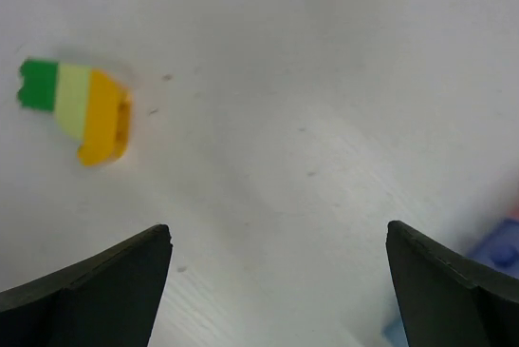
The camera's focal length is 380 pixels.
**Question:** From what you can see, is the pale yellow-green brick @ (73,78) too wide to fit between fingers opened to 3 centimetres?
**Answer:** no

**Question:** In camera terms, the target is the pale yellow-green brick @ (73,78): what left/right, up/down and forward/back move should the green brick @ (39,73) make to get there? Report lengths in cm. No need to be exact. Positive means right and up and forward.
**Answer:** (2, 0, 0)

